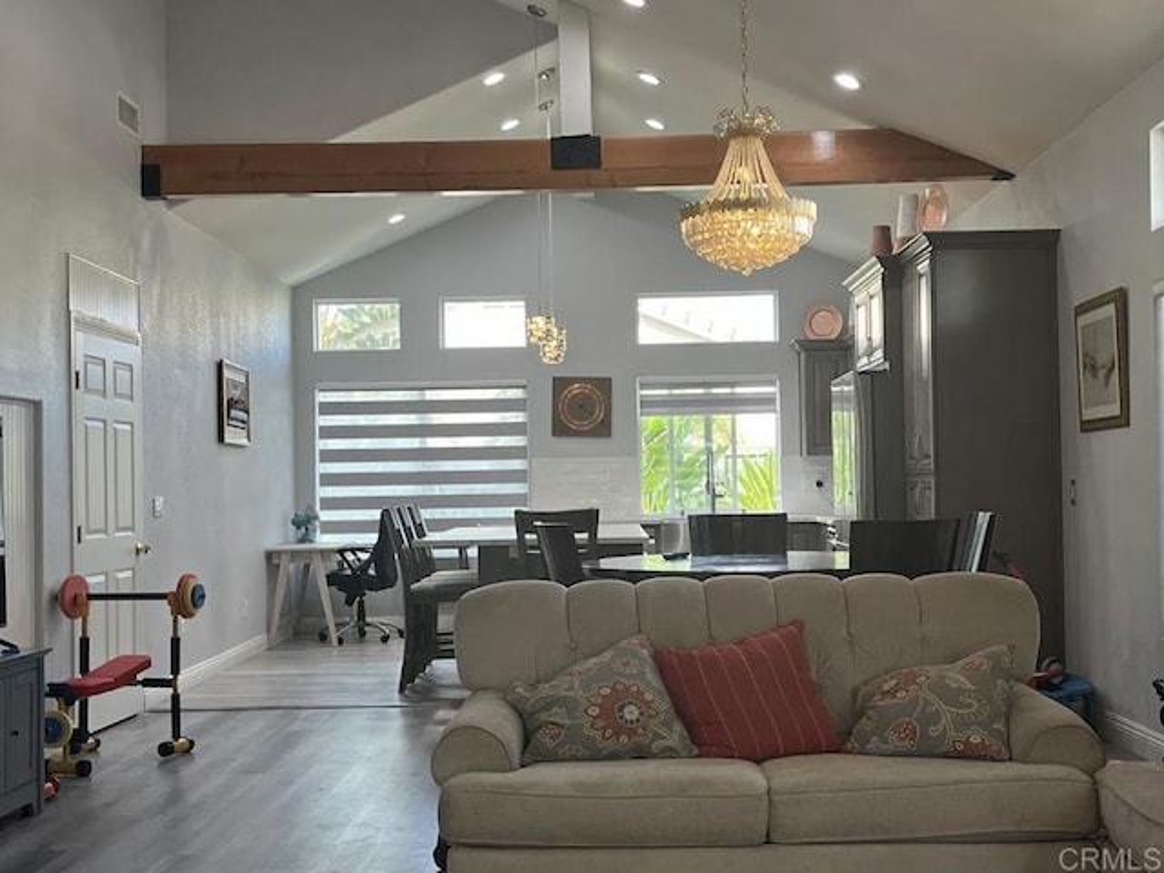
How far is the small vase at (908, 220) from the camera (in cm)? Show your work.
Edges: (907, 193), (903, 245)
Physical size ≈ 32.3 cm
Size in the image = sqrt((907 - 903)^2 + (245 - 193)^2) = 52 px
Focal length ≈ 1260 px
Distance from the camera = focal length * physical size / size in the image = 1260 * 32.3 / 52 = 782.7 cm
